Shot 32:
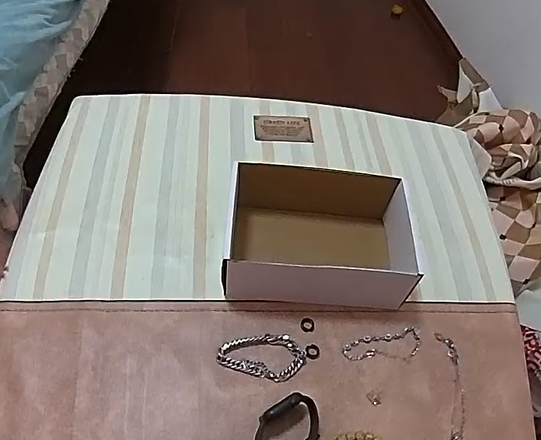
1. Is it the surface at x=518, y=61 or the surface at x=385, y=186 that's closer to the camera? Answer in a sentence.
The surface at x=385, y=186 is closer to the camera.
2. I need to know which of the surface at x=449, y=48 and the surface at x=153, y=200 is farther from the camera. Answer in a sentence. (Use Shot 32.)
I think the surface at x=449, y=48.
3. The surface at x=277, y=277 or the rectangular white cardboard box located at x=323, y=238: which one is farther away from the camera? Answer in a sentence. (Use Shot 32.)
That would be the rectangular white cardboard box located at x=323, y=238.
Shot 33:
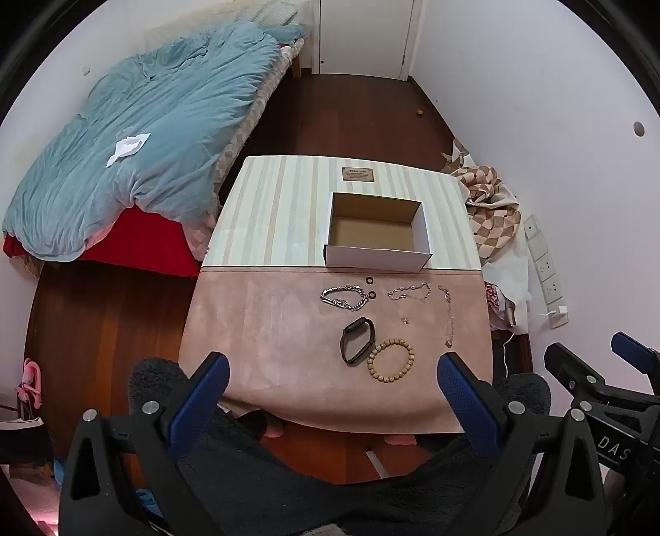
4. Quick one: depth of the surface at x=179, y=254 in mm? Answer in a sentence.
The depth is 631mm.
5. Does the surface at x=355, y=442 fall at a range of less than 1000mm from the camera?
yes
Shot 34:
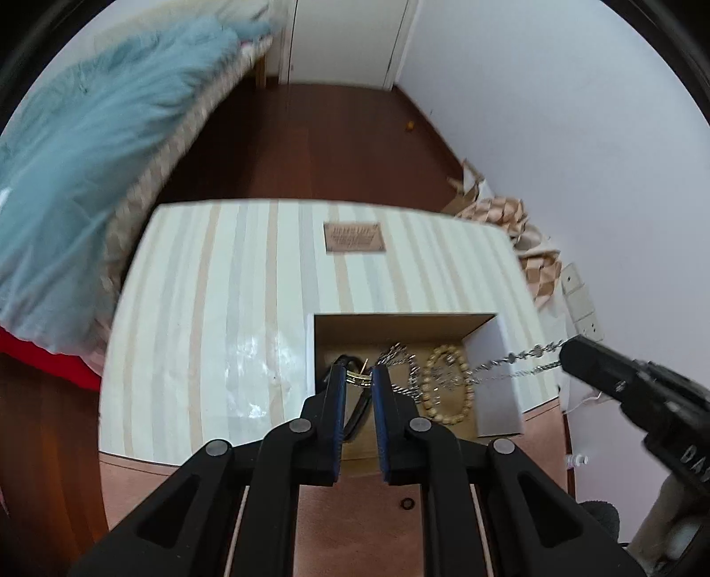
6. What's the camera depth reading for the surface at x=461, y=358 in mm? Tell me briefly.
Roughly 278mm.
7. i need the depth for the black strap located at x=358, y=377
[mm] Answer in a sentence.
It's about 248mm away.
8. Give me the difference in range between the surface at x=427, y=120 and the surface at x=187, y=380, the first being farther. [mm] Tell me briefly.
About 1202mm further away.
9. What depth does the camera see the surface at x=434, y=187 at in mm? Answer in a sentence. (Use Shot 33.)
I'd estimate 571mm.
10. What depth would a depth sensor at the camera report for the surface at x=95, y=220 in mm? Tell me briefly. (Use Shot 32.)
Somewhere near 511mm.
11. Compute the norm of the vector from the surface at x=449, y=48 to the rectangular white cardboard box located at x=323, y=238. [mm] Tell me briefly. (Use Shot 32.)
Just about 1448mm.
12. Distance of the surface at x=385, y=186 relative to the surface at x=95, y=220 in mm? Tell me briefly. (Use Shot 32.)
Approximately 320mm.
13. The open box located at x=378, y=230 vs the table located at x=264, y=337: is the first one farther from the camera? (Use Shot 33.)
yes
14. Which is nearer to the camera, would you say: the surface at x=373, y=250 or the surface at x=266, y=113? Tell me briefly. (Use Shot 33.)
The surface at x=373, y=250, by the look of it.
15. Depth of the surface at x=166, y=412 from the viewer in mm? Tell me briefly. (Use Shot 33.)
Maybe 64mm.
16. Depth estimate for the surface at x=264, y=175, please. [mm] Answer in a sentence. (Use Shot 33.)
I'd estimate 565mm.
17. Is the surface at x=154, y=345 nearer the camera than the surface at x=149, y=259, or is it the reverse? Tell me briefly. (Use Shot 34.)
The surface at x=154, y=345, by the look of it.
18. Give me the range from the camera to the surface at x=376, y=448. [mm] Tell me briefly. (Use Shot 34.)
228mm from the camera.
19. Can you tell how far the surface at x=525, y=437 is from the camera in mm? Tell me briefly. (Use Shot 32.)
Close to 402mm.
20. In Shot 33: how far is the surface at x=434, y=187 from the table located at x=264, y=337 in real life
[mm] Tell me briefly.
approx 522mm
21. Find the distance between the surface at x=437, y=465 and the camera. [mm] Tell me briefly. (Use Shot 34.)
About 61mm.
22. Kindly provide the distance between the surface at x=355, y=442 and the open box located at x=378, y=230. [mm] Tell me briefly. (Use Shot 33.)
About 657mm, straight-line.
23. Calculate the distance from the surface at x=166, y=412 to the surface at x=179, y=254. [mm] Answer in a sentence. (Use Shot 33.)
That's roughly 692mm.
